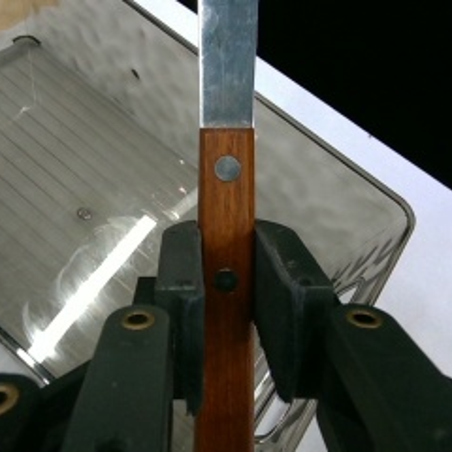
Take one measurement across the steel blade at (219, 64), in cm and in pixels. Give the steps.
Actual size ≈ 1.1 cm
Endpoints: (200, 64), (255, 64)
Size in pixels = 255 − 200 = 55 px
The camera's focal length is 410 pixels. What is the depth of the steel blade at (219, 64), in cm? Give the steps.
Distance from the camera = focal length × actual size / size in pixels = 410 × 1.1 / 55 = 8.2 cm
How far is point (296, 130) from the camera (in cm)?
19.9
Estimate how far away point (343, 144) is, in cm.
30.9
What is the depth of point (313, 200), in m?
0.220
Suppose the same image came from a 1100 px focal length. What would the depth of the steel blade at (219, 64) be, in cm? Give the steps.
Distance from the camera = focal length × actual size / size in pixels = 1100 × 1.1 / 55 = 22.0 cm
